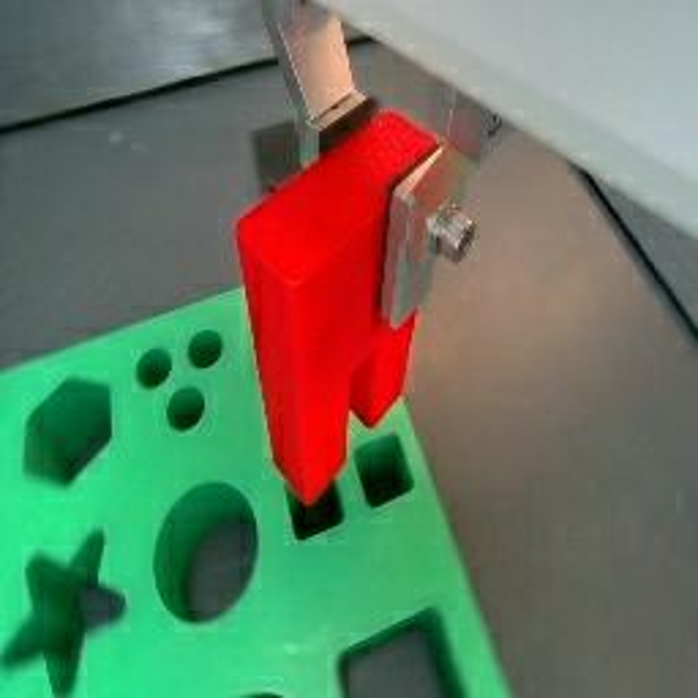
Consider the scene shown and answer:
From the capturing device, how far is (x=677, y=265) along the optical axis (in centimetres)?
34.0

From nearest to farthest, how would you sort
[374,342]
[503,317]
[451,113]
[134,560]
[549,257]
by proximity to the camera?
[451,113] → [374,342] → [134,560] → [503,317] → [549,257]

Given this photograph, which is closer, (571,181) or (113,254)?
(113,254)

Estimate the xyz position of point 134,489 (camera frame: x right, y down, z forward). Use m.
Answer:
(-0.111, 0.056, 0.229)

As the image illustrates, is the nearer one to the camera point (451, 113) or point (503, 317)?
point (451, 113)

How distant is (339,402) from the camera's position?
154mm

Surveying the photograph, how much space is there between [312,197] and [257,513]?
14.6 centimetres

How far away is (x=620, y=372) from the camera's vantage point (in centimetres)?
31.2

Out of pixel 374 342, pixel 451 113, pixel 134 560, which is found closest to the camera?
pixel 451 113

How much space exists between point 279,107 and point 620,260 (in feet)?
1.12

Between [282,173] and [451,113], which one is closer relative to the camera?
[451,113]

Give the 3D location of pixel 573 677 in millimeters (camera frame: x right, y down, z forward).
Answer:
(129, 135, 234)

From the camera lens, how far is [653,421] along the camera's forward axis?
0.971 feet

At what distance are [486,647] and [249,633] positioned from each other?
0.11 meters

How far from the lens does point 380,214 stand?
0.387ft

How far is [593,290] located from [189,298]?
0.33 meters

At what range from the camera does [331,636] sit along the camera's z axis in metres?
0.20

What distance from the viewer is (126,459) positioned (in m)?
0.23

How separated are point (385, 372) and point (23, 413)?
21.8 cm

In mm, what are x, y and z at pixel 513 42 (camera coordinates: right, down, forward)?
(27, -36, 66)

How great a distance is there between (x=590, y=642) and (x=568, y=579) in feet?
0.09

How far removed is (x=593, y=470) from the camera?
282 millimetres

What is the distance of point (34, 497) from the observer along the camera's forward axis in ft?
0.74
